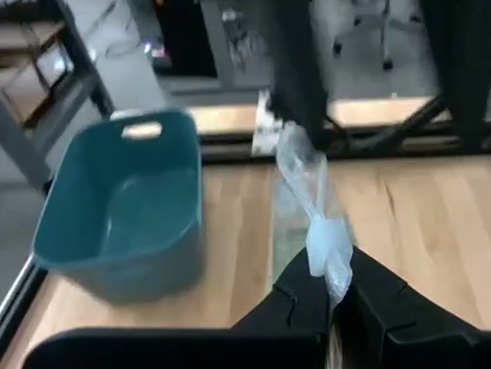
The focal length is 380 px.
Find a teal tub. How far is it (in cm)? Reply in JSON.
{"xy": [119, 241], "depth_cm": 57.8}
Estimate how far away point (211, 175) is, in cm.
67.0
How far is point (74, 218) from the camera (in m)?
0.53
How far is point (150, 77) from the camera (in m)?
2.57
